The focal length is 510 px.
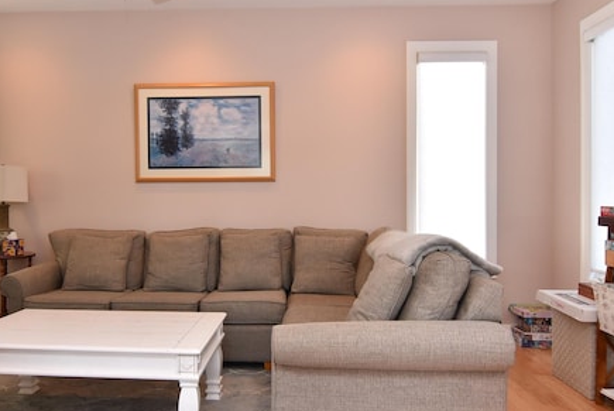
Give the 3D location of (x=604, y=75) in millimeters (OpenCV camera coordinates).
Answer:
(2007, -881, 3638)

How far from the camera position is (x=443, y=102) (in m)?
4.27

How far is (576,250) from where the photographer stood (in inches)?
156

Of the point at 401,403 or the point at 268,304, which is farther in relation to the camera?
the point at 268,304

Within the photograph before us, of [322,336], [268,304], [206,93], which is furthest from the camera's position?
[206,93]

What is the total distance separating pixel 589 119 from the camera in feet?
12.4

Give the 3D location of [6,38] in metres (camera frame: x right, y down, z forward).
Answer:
(-2.56, -1.42, 4.17)

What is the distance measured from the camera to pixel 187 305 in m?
3.42

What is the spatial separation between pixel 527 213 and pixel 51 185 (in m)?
3.96

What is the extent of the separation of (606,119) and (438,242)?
210 cm

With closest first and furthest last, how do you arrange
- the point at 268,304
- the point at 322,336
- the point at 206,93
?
1. the point at 322,336
2. the point at 268,304
3. the point at 206,93

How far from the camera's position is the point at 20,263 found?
4225mm

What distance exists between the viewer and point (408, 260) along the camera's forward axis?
2267 millimetres

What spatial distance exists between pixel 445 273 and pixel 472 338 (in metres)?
0.30

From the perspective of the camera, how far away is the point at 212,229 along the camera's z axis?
4.06m

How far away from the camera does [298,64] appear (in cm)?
424

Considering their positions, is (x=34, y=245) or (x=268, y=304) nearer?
(x=268, y=304)

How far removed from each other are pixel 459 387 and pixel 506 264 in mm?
2529

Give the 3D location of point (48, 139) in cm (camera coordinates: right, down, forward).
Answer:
(-220, -56, 420)

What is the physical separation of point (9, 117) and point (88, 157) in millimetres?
758

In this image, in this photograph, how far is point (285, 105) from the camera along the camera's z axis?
4.25m

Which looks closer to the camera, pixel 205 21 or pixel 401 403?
pixel 401 403

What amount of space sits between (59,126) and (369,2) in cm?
276
